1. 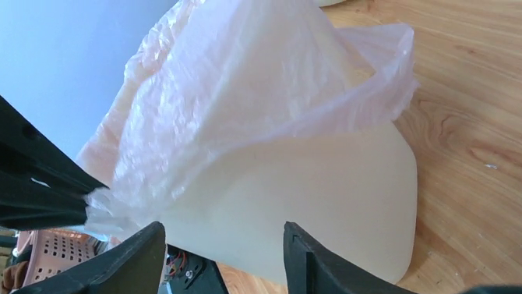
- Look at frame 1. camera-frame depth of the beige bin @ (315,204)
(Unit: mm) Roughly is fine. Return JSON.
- {"value_mm": 354}
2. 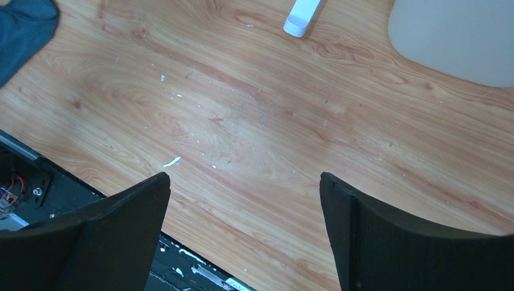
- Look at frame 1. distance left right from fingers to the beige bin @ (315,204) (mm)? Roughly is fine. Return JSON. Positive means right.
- {"right_mm": 89}
